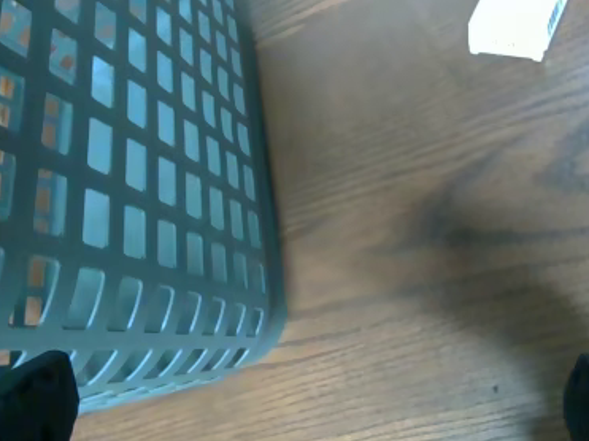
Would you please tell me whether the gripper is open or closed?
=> The gripper is open.
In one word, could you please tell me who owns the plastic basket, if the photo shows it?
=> Unknown
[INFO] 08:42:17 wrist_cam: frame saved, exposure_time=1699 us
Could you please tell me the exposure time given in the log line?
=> 1699 us
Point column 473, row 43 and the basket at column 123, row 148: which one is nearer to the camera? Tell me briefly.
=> The basket at column 123, row 148, it seems.
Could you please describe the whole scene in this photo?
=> A blue-grey plastic basket with rows of rectangular holes stands on a wooden surface with visible grain, on the left of the view. A small white object is partly in view at the top right. Dark gripper tips show at the lower left and right edges.
